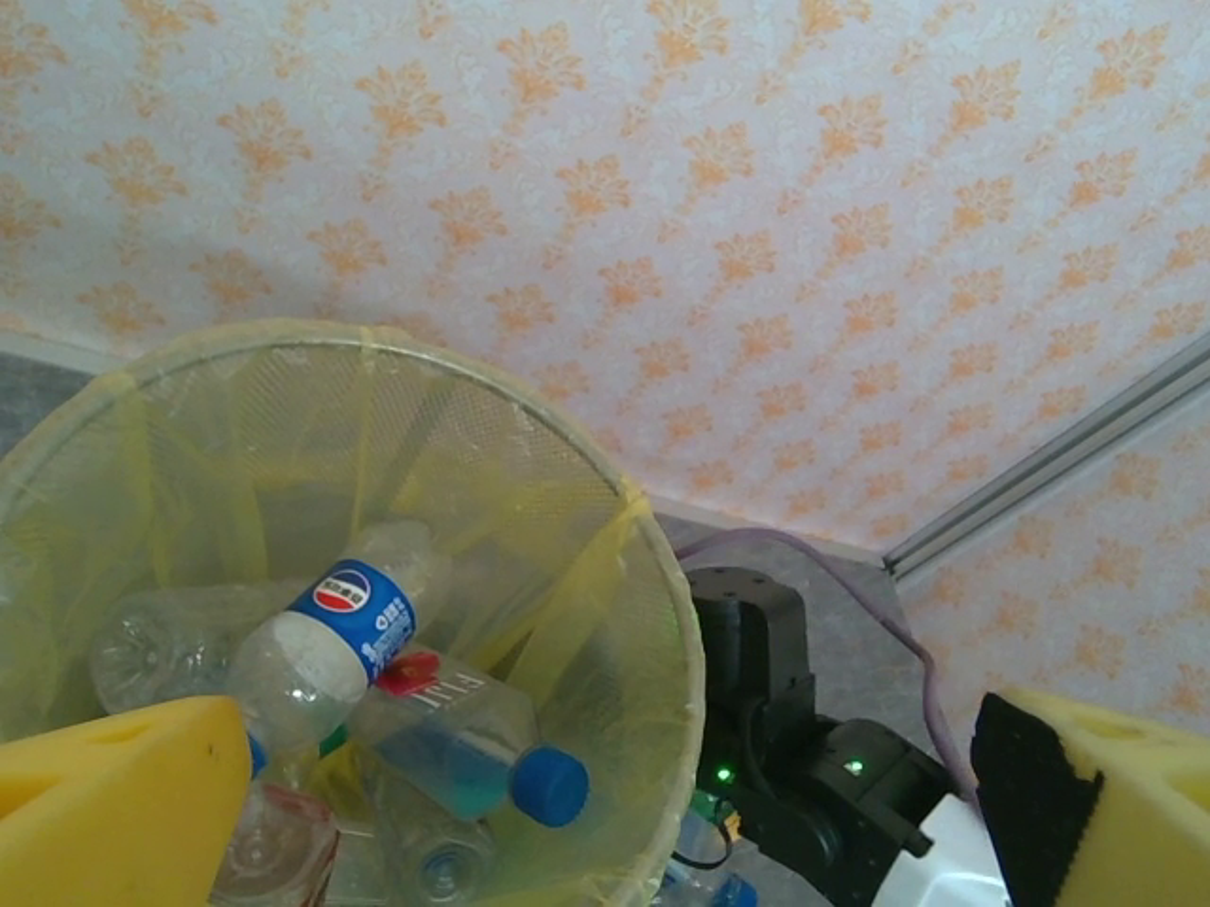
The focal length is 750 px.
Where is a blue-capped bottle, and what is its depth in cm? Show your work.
Pixel: (305, 669)
Edges: (295, 603), (373, 681)
Size in pixels = sqrt((373 - 295)**2 + (681 - 603)**2) = 110 px
Real size ~ 5.2 cm
Depth = focal length * real size / size in pixels = 750 * 5.2 / 110 = 35.5 cm
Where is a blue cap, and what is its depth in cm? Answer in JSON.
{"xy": [556, 770], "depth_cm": 23.8}
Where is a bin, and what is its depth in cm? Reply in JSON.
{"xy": [229, 458], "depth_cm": 32.7}
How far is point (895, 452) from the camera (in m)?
0.831
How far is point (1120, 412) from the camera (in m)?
0.782
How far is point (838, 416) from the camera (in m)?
0.773
